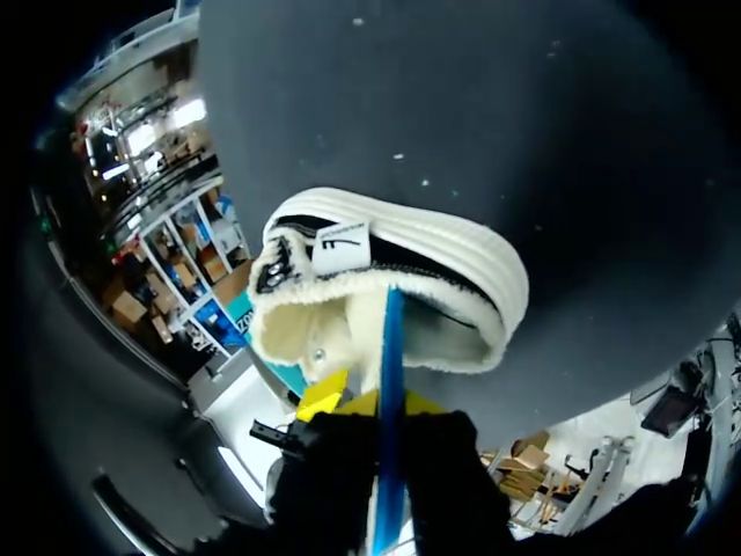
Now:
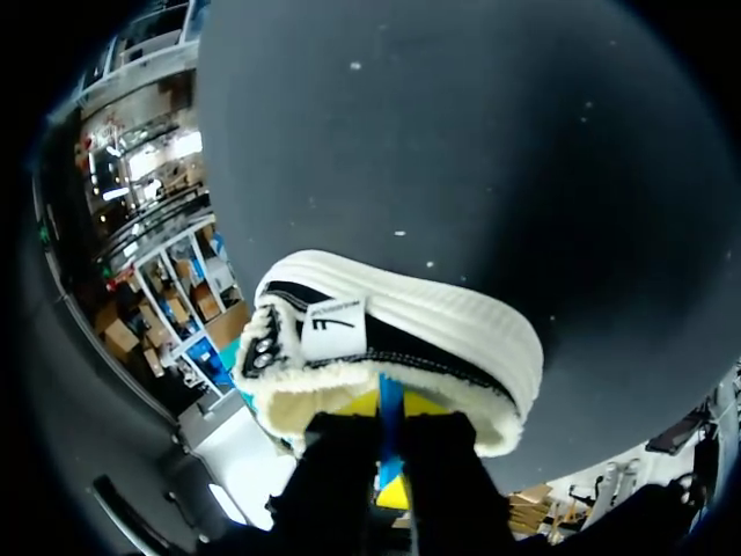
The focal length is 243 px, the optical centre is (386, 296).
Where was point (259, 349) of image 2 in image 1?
[271, 272]
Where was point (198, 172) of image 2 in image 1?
[200, 138]
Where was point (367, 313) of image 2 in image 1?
[371, 234]
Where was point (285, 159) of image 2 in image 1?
[293, 109]
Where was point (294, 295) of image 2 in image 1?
[303, 225]
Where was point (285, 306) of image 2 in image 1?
[295, 235]
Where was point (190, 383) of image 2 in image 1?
[198, 347]
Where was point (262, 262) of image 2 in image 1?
[269, 208]
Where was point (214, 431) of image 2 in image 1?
[223, 393]
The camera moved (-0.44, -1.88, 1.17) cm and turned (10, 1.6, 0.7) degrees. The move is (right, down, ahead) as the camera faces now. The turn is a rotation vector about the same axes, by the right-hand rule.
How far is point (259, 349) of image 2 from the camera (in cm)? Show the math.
Match in image 1: (271, 272)
Lens distortion: too large to triangulate
Estimated depth ≈ 12.8 cm
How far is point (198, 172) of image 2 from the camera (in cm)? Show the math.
Match in image 1: (200, 138)
Lens distortion: too large to triangulate
Estimated depth ≈ 239.4 cm
